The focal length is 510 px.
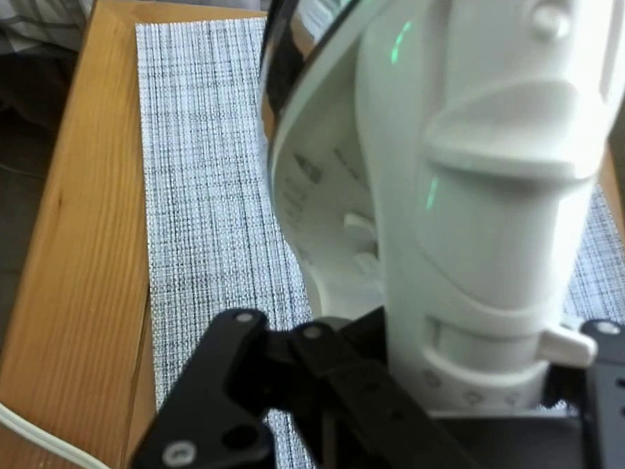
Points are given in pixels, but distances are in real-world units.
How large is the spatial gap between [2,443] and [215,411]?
27.6cm

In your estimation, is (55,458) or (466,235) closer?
(466,235)

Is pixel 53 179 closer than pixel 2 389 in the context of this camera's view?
No

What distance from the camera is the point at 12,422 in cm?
30.2

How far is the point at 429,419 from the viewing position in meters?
0.08

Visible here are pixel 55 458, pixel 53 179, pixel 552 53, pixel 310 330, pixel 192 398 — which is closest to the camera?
pixel 552 53

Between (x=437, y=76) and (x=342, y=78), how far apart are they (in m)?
0.03

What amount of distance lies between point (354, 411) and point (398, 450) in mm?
14

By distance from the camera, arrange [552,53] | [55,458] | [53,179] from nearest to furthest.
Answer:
[552,53] < [55,458] < [53,179]

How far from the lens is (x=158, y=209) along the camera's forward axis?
346mm

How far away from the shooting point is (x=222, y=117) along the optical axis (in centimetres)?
37.4

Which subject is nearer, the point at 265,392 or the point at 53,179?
the point at 265,392

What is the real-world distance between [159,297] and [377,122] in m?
0.26

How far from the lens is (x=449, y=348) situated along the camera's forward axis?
0.351ft

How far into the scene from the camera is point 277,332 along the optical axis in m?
0.13

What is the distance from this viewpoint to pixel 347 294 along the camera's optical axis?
0.20 meters

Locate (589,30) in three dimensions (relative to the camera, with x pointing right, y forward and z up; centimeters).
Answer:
(4.3, 7.7, 3.2)

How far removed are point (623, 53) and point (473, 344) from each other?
2.35 inches

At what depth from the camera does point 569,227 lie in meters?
0.09

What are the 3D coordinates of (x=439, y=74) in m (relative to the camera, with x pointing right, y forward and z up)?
(0.022, 0.088, 0.028)

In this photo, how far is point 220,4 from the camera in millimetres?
605

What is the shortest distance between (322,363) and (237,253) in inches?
9.43

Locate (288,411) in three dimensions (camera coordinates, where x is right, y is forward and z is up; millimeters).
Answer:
(-6, 122, -42)
